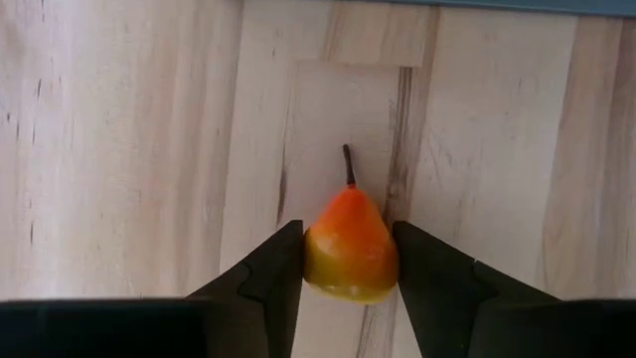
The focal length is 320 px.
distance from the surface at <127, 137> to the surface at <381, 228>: 105mm.
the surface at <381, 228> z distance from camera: 99mm.
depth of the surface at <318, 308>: 121mm.
